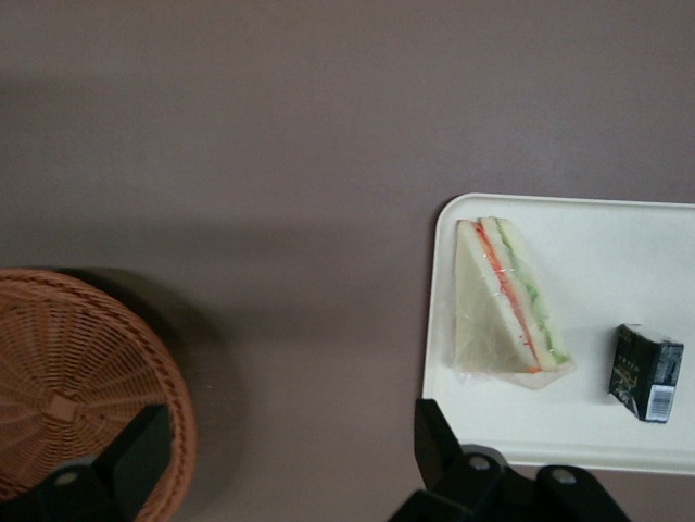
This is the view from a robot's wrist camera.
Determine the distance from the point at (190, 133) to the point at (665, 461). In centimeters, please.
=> 56.4 centimeters.
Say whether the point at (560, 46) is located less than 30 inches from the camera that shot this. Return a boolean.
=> True
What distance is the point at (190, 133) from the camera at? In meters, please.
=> 0.389 meters.
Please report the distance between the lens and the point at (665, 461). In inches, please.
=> 16.6 inches.
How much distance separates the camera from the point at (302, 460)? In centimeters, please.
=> 43.8 centimeters.
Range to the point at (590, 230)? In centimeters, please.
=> 38.8 centimeters.
